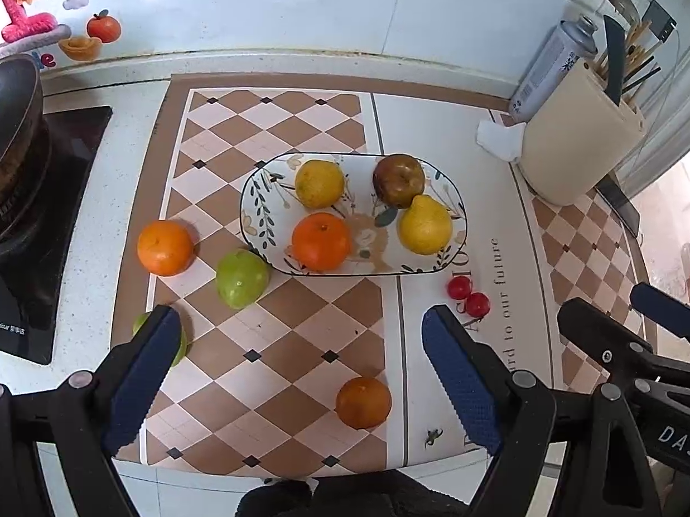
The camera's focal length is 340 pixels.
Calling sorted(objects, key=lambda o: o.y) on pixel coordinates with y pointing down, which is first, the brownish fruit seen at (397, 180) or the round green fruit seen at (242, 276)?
The brownish fruit
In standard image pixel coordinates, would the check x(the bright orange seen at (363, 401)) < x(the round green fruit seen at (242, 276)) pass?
No
